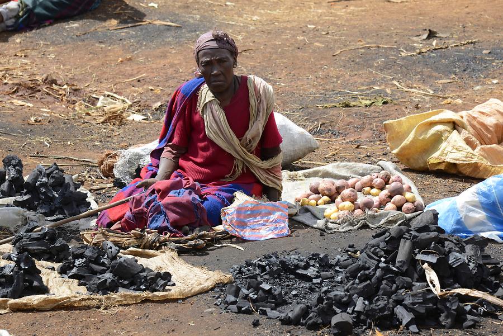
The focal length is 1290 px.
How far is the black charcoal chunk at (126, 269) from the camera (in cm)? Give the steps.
Edges: (110, 268), (143, 268)
Real size ≈ 19.7 cm
Size in pixels = 143 − 110 = 33 px
Distance = focal length × real size / size in pixels = 1290 × 19.7 / 33 = 770.1 cm
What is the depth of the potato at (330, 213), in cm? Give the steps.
Edges: (324, 212), (338, 211)
Real size ≈ 11.4 cm
Size in pixels = √((338 − 324)² + (212 − 211)²) = 14 px
Distance = focal length × real size / size in pixels = 1290 × 11.4 / 14 = 1050.4 cm
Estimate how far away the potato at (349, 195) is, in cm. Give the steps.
Edges: (339, 195), (357, 195)
Real size ≈ 14.6 cm
Size in pixels = 357 − 339 = 18 px
Distance = focal length × real size / size in pixels = 1290 × 14.6 / 18 = 1046.3 cm
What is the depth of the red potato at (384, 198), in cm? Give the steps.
Edges: (384, 189), (384, 205)
Real size ≈ 12.9 cm
Size in pixels = 205 − 189 = 16 px
Distance = focal length × real size / size in pixels = 1290 × 12.9 / 16 = 1040.1 cm
